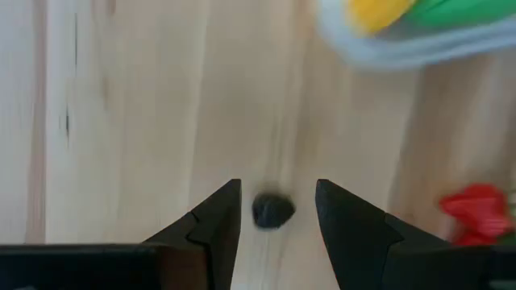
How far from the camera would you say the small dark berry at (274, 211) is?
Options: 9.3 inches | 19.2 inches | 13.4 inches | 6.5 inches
6.5 inches
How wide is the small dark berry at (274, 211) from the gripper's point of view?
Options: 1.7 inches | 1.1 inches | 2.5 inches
1.1 inches
